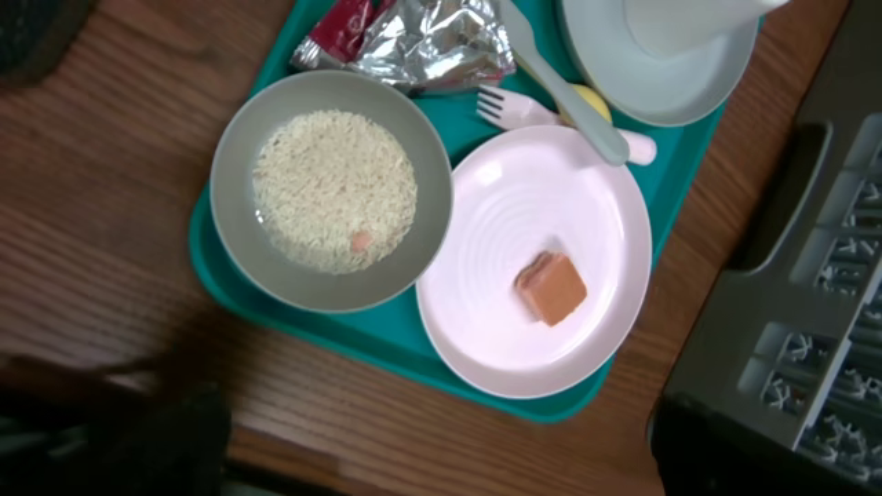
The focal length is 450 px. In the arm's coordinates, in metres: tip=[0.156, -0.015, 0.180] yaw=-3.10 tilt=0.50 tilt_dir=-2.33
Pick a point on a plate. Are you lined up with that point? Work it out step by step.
Plate: pixel (543, 199)
Going straight down, the gripper lands at: (325, 272)
Error right in the image: about 0.151 m
Error up in the image: about 0.045 m
Image right, in the arm's axes = (cos(yaw), sin(yaw)) = (cos(-3.10), sin(-3.10)) = (-0.999, -0.042)
Image up, in the arm's axes = (-sin(yaw), cos(yaw)) = (0.042, -0.999)
Move = error right * image right + error up * image up = 0.151 * (-0.999, -0.042) + 0.045 * (0.042, -0.999) = (-0.149, -0.051) m
Goal = tip + move = (0.156, -0.015) + (-0.149, -0.051) = (0.007, -0.066) m
Length of the move = sqrt((-0.149)^2 + (-0.051)^2) = 0.157 m
Lined up (within 0.02 m)? 0.157 >= 0.02, so no
